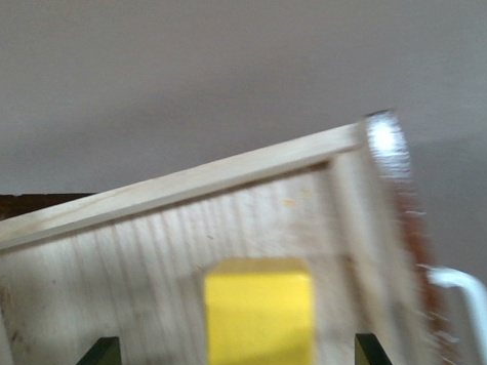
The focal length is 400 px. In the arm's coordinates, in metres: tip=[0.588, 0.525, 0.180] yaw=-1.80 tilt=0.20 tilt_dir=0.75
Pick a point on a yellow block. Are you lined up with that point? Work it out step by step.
Yellow block: pixel (258, 298)
Spot straight below the gripper: (252, 320)
Error right in the image ~ 0.003 m
Error up in the image ~ 0.011 m
Image right, in the arm's axes = (cos(yaw), sin(yaw)) = (cos(-1.80), sin(-1.80)) = (-0.227, -0.974)
Image up, in the arm's axes = (-sin(yaw), cos(yaw)) = (0.974, -0.227)
Move = error right * image right + error up * image up = 0.003 * (-0.227, -0.974) + 0.011 * (0.974, -0.227) = (0.010, -0.005) m
Goal = tip + move = (0.588, 0.525) + (0.010, -0.005) = (0.598, 0.520) m
Length of the move = sqrt(0.010**2 + (-0.005)**2) = 0.011 m
Lined up (within 0.02 m)? 0.011 < 0.02, so yes
